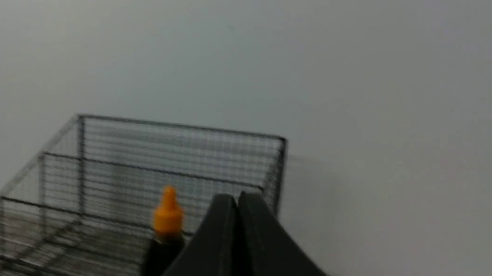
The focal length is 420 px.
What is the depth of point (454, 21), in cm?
54.2
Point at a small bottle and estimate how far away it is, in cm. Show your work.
Position in the image: (166, 244)
Edge pixels: (154, 230), (182, 237)
Size in pixels = sqrt((182 - 154)**2 + (237 - 230)**2) = 29 px
Physical size ~ 3.2 cm
Distance = focal length * physical size / size in pixels = 420 * 3.2 / 29 = 46.3 cm
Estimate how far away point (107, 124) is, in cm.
76.8
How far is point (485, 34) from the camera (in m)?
0.533
